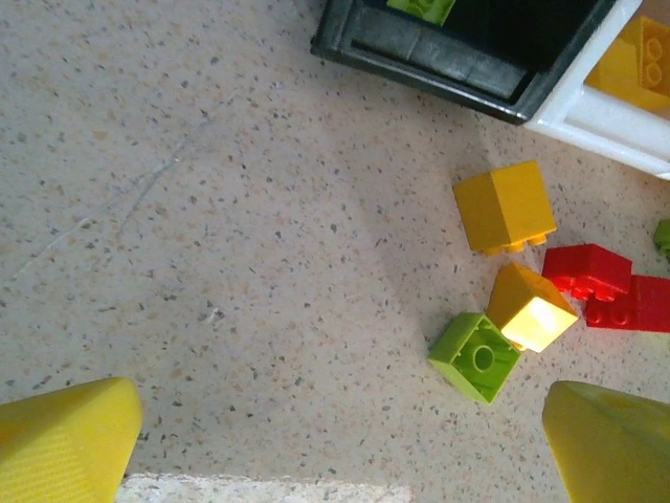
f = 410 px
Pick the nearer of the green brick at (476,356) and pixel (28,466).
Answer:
Going with pixel (28,466).
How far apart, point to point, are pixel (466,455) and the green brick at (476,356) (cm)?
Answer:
Close to 5.6 cm.
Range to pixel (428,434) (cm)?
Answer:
20.7 cm or so.
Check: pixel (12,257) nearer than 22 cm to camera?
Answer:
Yes
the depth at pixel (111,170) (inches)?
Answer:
The depth is 6.7 in.
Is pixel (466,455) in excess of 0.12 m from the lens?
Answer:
Yes
